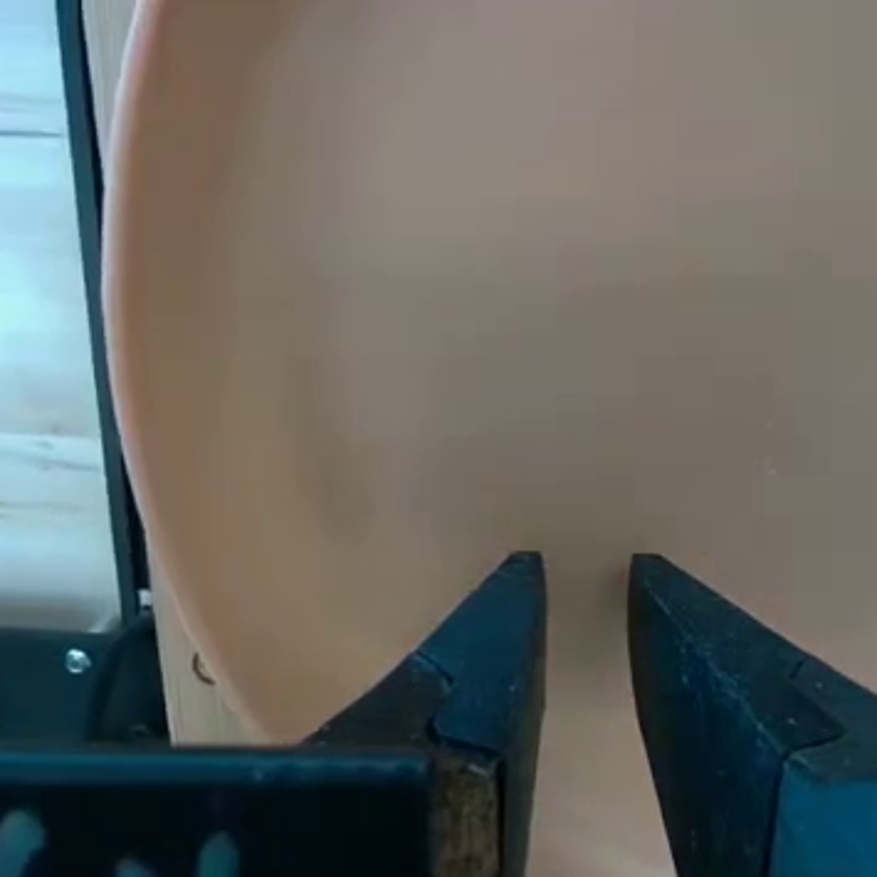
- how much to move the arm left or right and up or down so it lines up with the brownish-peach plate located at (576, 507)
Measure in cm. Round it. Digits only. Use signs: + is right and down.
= (0, -1)
